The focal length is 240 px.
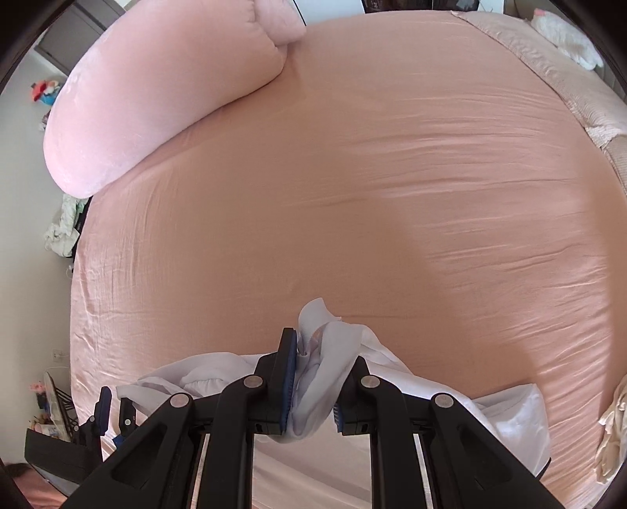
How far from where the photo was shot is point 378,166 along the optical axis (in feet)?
0.886

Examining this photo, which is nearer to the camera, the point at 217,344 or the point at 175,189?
the point at 217,344

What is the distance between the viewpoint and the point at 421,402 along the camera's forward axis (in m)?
0.070

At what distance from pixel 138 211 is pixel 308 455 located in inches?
21.36

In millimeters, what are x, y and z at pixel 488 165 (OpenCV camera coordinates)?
(221, -135, 225)

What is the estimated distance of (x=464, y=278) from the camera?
8.30 inches

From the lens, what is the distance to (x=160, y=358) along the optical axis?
30.2 centimetres

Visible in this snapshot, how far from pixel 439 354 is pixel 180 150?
57.8 cm

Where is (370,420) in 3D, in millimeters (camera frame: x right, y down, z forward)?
(18, 48, 66)

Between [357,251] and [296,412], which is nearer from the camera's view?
[296,412]

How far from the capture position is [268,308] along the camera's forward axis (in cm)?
26.8

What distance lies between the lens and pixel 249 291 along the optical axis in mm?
281

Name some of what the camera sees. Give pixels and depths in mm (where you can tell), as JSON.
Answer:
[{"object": "white garment", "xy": [314, 376]}, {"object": "pink bed sheet", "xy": [353, 195], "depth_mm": 270}]

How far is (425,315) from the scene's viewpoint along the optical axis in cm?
21.6

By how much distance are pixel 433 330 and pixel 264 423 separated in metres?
0.196

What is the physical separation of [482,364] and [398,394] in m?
0.185

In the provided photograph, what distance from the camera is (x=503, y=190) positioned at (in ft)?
0.698

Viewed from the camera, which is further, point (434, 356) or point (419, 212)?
point (419, 212)
